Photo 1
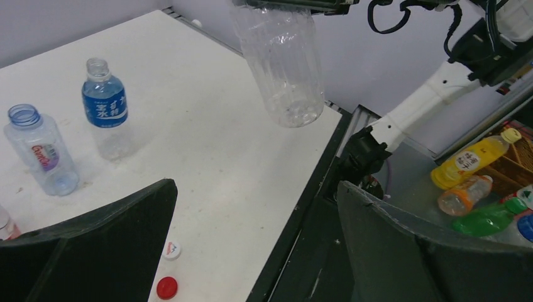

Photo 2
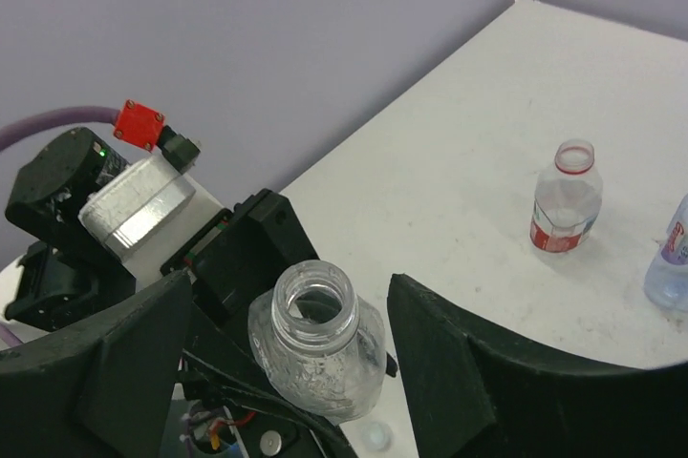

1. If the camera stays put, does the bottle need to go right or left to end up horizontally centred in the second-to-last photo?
right
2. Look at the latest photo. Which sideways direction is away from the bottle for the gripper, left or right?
left
